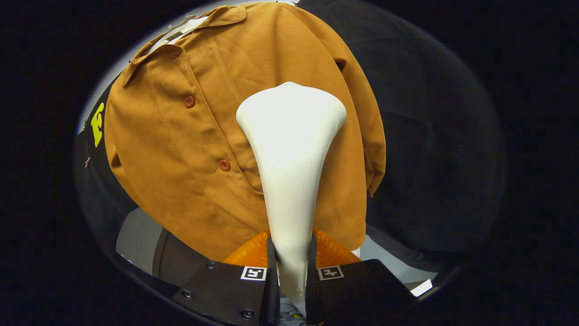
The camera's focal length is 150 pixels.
Which is the far one, the short sleeve at (369,149) or the surface at (245,68)?
Answer:
It would be the short sleeve at (369,149).
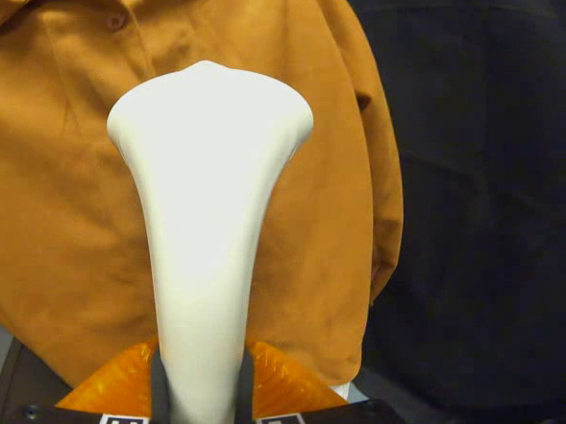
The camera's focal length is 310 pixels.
Which is the far one, the garment steamer at (209,234) or the button placket at (116,22)?
Answer:
It would be the button placket.
